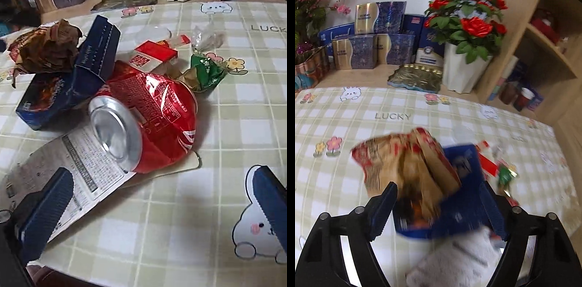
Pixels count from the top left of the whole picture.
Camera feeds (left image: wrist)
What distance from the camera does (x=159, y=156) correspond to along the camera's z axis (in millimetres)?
188

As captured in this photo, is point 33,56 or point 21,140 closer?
point 33,56

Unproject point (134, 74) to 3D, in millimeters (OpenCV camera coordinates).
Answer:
(-10, -71, 225)

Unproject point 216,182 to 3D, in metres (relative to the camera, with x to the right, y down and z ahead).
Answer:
(0.069, 0.040, 0.208)

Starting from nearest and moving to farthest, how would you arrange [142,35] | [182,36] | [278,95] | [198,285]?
[198,285] → [278,95] → [182,36] → [142,35]

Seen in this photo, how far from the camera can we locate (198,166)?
22.2cm

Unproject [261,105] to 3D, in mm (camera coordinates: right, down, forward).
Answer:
(144, -43, 244)

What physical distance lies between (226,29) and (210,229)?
343 mm

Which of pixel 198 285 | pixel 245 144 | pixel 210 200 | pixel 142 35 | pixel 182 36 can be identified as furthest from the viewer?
pixel 142 35

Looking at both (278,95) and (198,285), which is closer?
(198,285)

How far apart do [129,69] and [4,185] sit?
0.22m

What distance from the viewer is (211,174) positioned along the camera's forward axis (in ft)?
0.70

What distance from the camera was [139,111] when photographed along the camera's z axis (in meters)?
0.21

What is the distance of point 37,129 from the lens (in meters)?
0.30

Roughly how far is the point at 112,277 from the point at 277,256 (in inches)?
5.71

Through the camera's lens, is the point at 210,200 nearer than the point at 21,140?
Yes

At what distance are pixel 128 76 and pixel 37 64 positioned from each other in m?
0.12

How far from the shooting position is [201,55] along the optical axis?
28.2 centimetres

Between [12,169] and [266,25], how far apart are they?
48.4 centimetres

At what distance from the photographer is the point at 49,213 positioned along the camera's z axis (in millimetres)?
89

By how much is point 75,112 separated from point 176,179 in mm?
171

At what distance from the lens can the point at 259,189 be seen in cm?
9.9

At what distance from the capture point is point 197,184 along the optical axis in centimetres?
21.2
